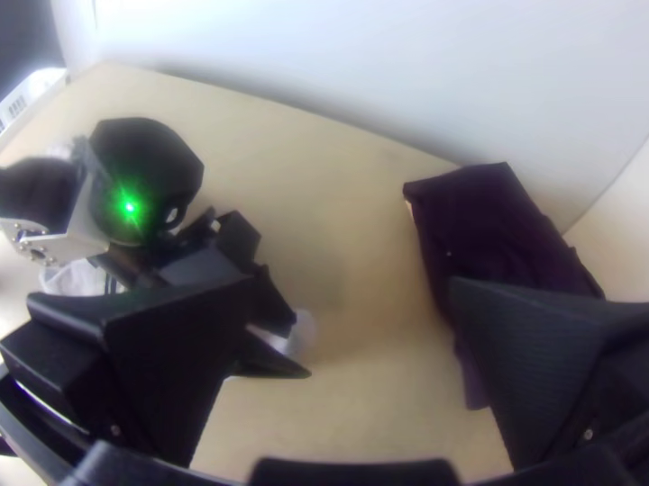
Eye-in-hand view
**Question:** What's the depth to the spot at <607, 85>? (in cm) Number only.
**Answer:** 37.1

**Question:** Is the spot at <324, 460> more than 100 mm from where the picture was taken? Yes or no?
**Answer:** yes

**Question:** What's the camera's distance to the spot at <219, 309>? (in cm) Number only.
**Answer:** 8.6

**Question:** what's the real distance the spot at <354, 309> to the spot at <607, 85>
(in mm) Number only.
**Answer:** 670

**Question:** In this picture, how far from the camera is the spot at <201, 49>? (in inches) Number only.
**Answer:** 27.9

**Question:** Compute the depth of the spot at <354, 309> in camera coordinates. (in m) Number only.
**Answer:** 0.364

